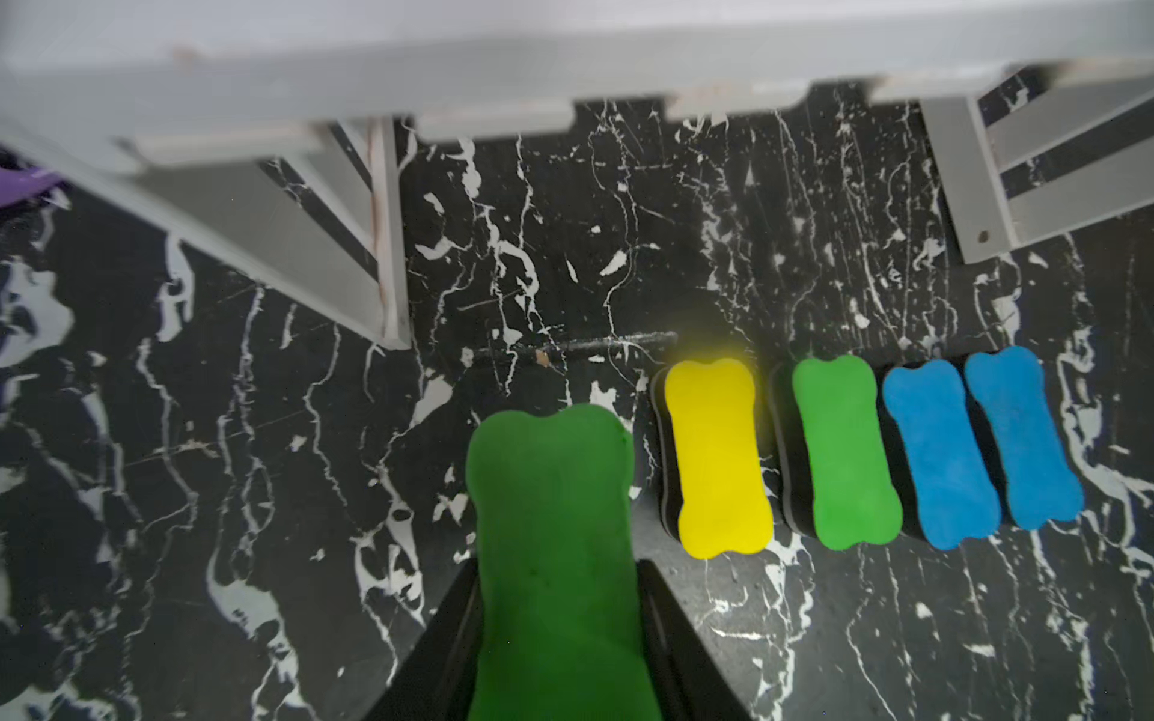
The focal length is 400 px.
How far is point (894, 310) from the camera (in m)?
0.197
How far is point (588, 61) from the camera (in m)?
0.047
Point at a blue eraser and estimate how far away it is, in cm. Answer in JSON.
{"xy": [923, 394], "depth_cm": 17.2}
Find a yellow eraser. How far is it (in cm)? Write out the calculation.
Pixel: (727, 517)
Opposite edges: (677, 462), (758, 452)
Size in pixels = √((758 − 677)² + (462 − 452)²) = 82 px
Physical size ≈ 3.4 cm
Distance = focal length × physical size ÷ size in pixels = 400 × 3.4 ÷ 82 = 16.6 cm
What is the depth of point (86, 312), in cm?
16.3
